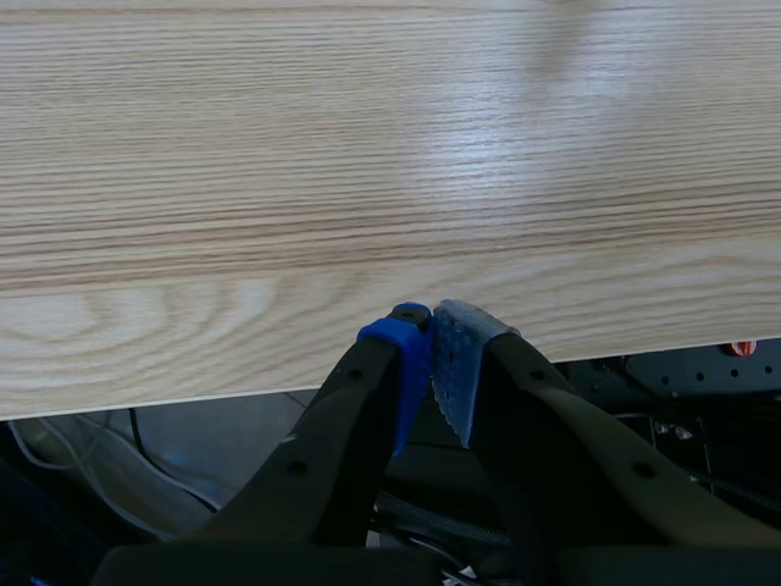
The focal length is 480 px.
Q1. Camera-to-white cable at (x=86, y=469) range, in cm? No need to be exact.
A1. 80 cm.

